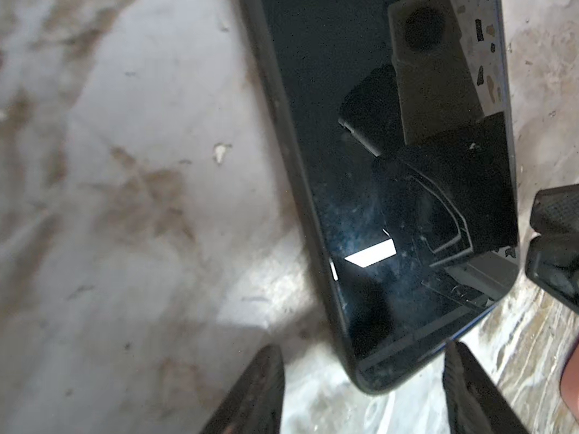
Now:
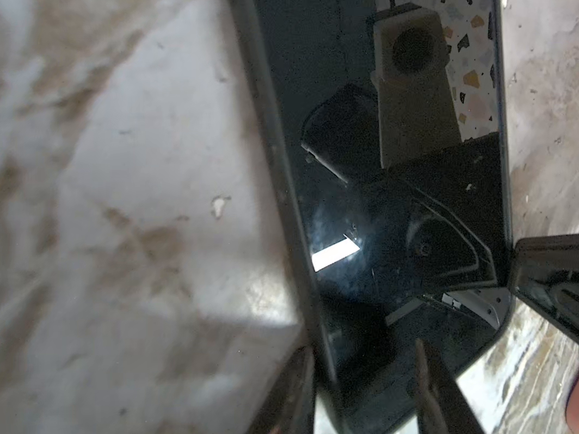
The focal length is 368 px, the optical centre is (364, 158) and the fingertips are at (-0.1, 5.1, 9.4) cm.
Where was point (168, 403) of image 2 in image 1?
[171, 342]
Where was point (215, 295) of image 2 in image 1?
[216, 239]
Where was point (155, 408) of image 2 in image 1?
[158, 345]
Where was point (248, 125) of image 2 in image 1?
[248, 76]
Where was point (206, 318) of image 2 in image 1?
[207, 261]
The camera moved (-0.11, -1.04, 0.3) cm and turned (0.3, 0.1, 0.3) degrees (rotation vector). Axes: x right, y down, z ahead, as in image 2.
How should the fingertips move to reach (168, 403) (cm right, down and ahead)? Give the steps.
Same point in image 1: (171, 342)
Lens distortion: small
With the camera's turn undone = (171, 342) rotated by (-0.3, -0.1, -0.3) degrees = (171, 346)
Parallax in y = 346 − 403 = -57 px
Pixels from centre = 346 − 158 = 188 px
Depth = (focal length × move down − pixels from centre × move ahead) / parallax = (368 × (-1.04) − 188 × 0.3) / (-57) = (-382.72 − 56.4) / (-57) = -439.12 / (-57) = 7.7 cm
Right of the camera ≈ -4.1 cm
Down from the camera ≈ 4.8 cm
From the fingertips = (right, down, depth) − fingertips = (-4.1, 4.8, 7.7) − (-0.1, 5.1, 9.4) = (-4.0, -0.3, -1.7) cm
Between the fingers? maybe
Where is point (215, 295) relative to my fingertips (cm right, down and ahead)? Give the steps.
Same point in image 1: (216, 239)
Lens distortion: small
With the camera's turn undone = (216, 239) rotated by (-0.3, -0.1, -0.3) degrees = (216, 242)
Parallax in y = 242 − 295 = -53 px
Pixels from centre = 242 − 158 = 84 px
Depth = (focal length × move down − pixels from centre × move ahead) / parallax = (368 × (-1.04) − 84 × 0.3) / (-53) = (-382.72 − 25.2) / (-53) = -407.92 / (-53) = 7.7 cm
Right of the camera ≈ -3.1 cm
Down from the camera ≈ 2.7 cm
From the fingertips = (right, down, depth) − fingertips = (-3.1, 2.7, 7.7) − (-0.1, 5.1, 9.4) = (-3.0, -2.4, -1.7) cm
Between the fingers? no
